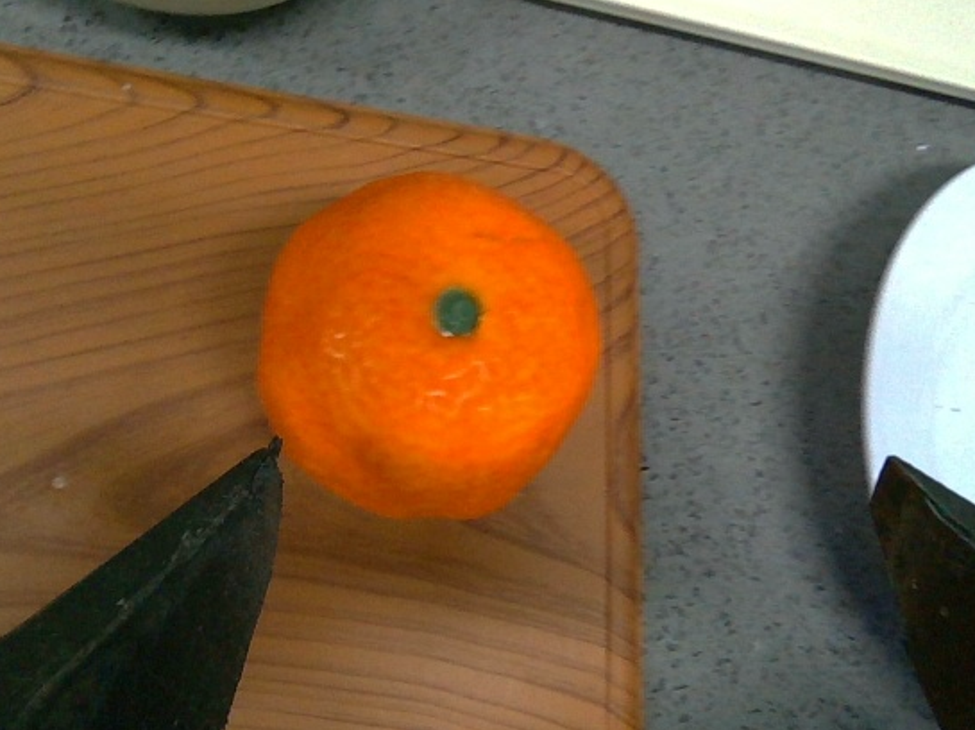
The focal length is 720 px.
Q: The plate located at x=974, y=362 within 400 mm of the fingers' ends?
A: Yes.
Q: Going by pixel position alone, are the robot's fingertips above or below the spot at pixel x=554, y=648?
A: Above.
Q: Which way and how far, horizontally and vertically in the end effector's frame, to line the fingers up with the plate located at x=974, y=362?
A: Right: 165 mm, down: 69 mm.
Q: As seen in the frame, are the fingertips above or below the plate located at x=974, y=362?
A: Below.
